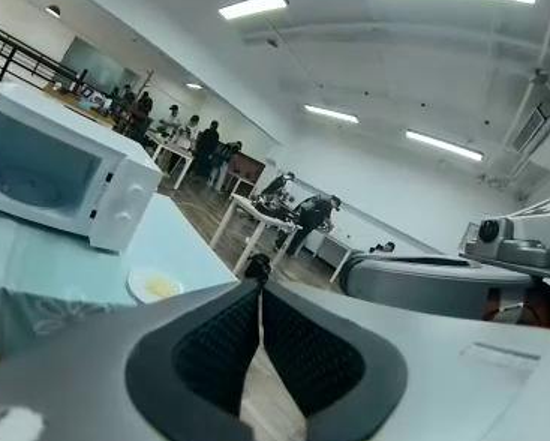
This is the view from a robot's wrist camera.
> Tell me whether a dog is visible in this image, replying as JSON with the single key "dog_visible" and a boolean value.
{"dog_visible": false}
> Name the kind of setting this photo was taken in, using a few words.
A large indoor workspace
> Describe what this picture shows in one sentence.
A tilted wide-angle view past two dark gripper fingers shows a white microwave and a plate on a pale cloth-covered table, with several people working at tables in a large white-walled room behind.
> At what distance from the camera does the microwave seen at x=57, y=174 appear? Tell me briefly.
Estimated at 0.49 metres.
